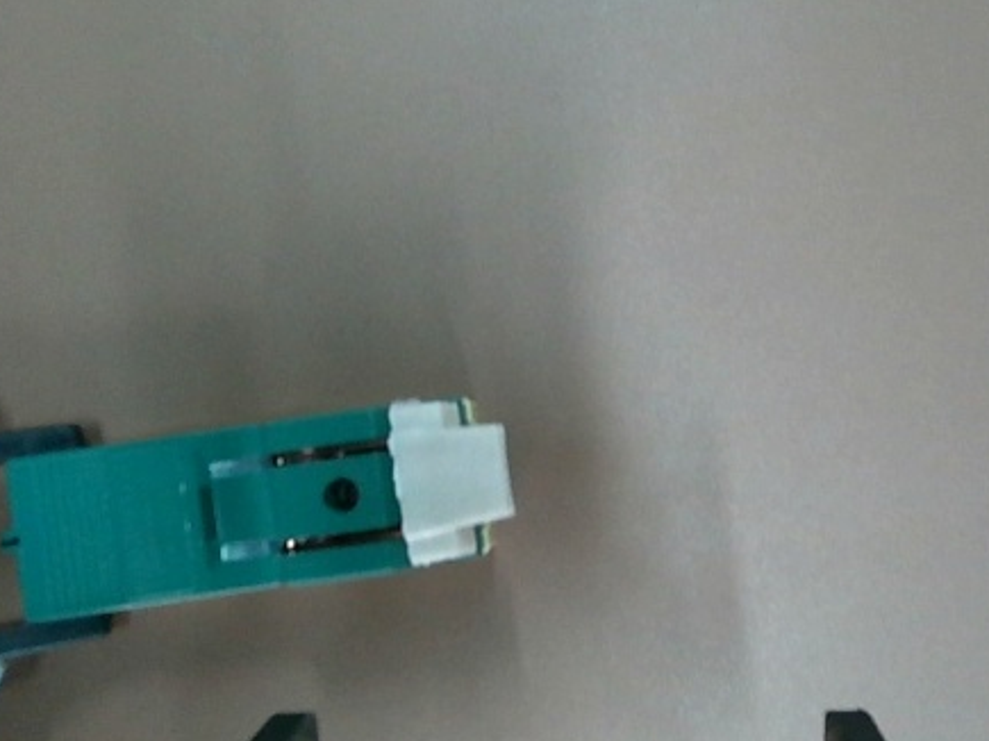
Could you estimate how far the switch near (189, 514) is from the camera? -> 8.9 inches, roughly.
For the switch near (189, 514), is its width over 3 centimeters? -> yes
